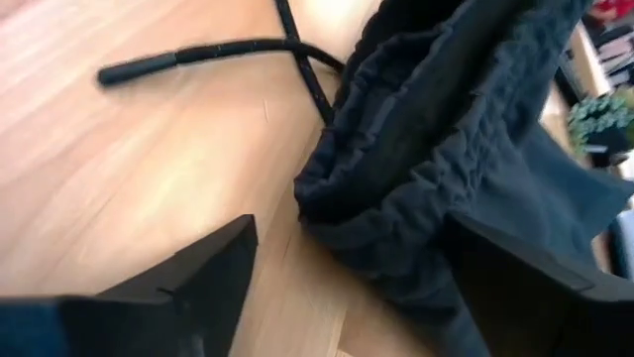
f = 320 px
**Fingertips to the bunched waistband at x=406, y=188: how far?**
about 2.6 centimeters

